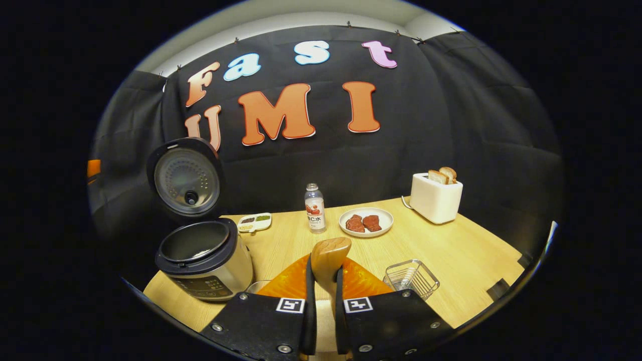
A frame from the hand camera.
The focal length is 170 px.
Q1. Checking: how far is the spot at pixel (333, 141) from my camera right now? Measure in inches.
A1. Looking through the camera, the spot at pixel (333, 141) is about 28.9 in away.

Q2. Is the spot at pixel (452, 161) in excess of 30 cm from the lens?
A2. Yes

